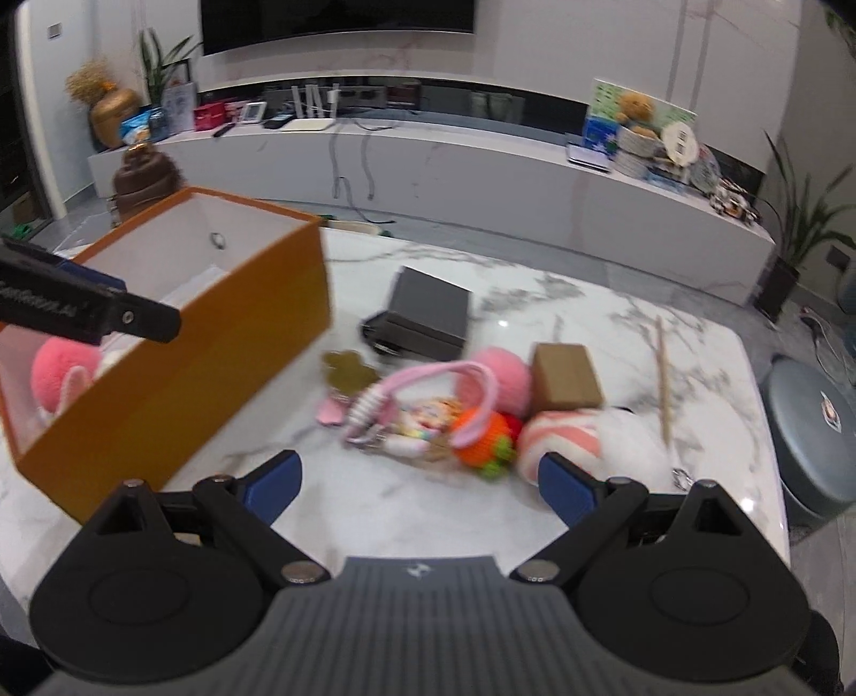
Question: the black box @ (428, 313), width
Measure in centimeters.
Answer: approx. 7.0 cm

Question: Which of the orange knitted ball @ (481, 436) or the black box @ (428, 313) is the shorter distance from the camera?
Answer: the orange knitted ball

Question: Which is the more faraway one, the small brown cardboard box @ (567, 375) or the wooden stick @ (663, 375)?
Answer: the wooden stick

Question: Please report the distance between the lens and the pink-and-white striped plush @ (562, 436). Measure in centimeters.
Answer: approx. 23.2 cm

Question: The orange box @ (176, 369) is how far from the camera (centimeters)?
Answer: approx. 23.6 cm

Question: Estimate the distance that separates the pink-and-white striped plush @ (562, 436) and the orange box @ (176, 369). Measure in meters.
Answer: approx. 0.254 m

